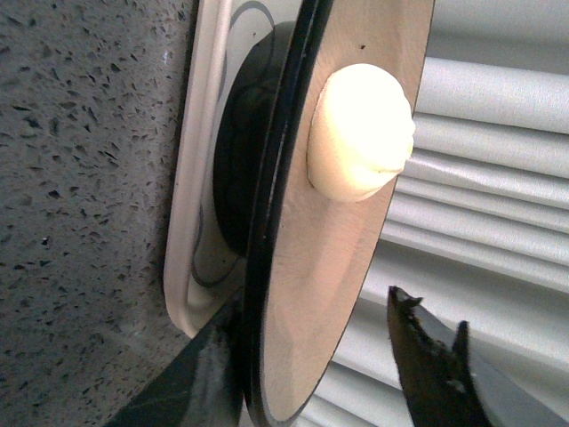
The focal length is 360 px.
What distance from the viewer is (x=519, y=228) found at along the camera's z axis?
1.199 feet

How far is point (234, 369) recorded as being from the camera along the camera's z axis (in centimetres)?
7.7

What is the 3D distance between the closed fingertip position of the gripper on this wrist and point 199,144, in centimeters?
5.5

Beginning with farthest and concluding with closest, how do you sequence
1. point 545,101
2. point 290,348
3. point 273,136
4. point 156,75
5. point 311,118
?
point 545,101 → point 290,348 → point 311,118 → point 156,75 → point 273,136

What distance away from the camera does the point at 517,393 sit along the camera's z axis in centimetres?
6.2

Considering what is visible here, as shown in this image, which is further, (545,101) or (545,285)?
(545,285)

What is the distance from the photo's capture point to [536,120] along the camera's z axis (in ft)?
1.12

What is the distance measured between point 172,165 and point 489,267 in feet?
1.26

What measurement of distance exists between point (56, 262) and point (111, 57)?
0.05 metres

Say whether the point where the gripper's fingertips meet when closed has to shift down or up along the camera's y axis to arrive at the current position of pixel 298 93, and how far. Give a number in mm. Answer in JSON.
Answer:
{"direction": "up", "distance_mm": 44}

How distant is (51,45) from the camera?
0.07 meters

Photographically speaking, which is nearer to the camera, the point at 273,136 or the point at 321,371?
the point at 273,136

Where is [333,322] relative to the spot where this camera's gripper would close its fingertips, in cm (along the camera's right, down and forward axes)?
(2.1, 4.0, 11.1)

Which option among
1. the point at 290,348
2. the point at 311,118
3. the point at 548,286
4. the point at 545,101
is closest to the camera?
the point at 311,118

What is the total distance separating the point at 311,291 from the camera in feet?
0.62

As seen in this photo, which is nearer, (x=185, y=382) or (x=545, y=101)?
(x=185, y=382)

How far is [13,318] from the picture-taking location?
7.7 cm

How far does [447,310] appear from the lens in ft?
1.35

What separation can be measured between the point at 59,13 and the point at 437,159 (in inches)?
15.13

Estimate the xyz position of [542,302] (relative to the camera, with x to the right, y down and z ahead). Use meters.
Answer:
(0.289, 0.094, 0.393)

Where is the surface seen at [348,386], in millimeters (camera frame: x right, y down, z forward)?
(90, 238, 496)

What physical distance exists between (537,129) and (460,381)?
0.37 meters

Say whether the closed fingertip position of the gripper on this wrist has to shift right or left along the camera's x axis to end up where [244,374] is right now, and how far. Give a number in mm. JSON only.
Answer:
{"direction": "left", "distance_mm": 17}

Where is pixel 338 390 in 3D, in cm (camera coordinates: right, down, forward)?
(7.6, 24.5, 49.9)

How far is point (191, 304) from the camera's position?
12.6 centimetres

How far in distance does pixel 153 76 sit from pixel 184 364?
0.245 ft

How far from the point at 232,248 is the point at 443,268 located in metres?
0.35
